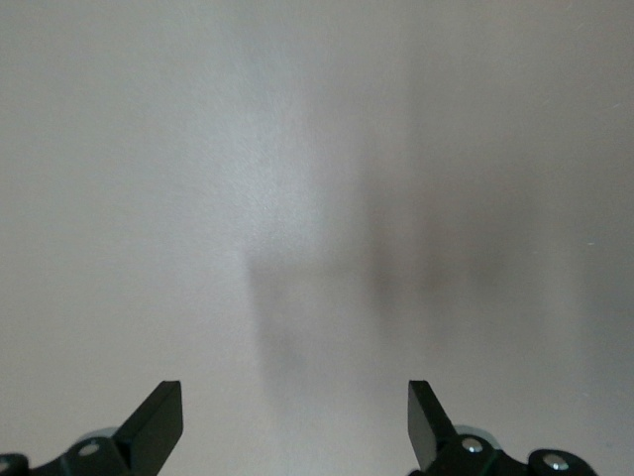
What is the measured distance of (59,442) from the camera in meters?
0.269

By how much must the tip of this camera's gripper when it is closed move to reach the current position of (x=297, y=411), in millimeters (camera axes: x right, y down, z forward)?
(-5, 54, 99)

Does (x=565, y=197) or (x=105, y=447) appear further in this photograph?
(x=565, y=197)

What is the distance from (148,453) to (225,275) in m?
0.140

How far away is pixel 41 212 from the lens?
0.824ft

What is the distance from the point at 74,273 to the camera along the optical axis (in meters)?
0.255

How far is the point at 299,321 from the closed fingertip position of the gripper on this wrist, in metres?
0.092

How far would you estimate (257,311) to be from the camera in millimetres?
256

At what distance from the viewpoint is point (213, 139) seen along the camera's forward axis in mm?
244

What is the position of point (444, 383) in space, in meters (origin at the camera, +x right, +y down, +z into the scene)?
(0.084, 0.095, 0.259)

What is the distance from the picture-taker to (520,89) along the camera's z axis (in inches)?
9.34

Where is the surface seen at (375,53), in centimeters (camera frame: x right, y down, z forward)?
(3.5, -11.7, 23.6)

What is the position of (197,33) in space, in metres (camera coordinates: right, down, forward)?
(-0.076, -0.130, 0.237)

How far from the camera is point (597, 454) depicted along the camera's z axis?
262mm

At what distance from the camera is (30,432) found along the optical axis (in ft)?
0.881

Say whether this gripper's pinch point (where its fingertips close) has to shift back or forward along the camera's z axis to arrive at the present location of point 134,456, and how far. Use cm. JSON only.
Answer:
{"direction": "back", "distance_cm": 5.1}

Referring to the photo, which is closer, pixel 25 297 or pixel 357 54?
pixel 357 54

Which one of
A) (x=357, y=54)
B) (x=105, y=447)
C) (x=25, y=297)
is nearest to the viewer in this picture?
(x=105, y=447)

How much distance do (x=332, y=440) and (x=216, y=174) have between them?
0.197m

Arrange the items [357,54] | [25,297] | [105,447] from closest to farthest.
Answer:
[105,447]
[357,54]
[25,297]

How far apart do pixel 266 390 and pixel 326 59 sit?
220 millimetres

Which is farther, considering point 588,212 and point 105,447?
point 588,212

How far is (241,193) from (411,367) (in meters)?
0.161

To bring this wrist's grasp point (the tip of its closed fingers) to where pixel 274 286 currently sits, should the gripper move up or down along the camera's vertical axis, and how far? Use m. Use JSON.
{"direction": "up", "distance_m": 0.033}

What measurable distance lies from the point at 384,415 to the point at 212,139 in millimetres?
216

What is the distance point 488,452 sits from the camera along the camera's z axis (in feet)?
0.329

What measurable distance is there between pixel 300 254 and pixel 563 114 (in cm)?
18.7
